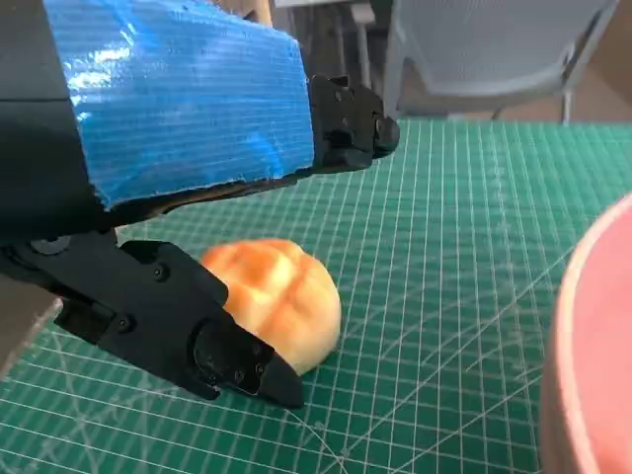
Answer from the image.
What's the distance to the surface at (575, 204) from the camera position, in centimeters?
24.4 cm
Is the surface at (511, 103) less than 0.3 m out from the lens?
no
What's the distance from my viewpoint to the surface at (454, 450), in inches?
6.2 in
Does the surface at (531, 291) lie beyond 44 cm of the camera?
no
